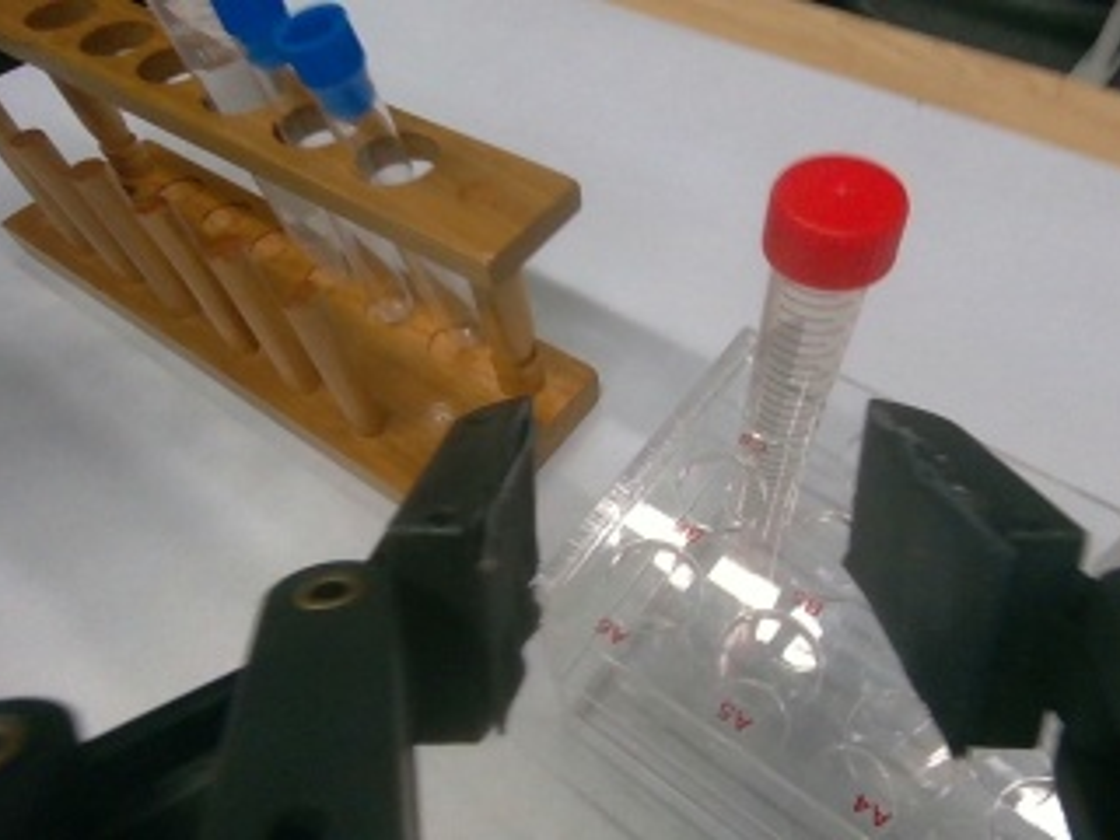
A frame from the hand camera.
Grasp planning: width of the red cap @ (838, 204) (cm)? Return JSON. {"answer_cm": 1.9}
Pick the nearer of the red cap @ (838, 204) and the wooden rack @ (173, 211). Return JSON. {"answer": "red cap"}
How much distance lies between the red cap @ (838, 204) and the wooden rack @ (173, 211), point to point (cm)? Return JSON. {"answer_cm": 18.1}
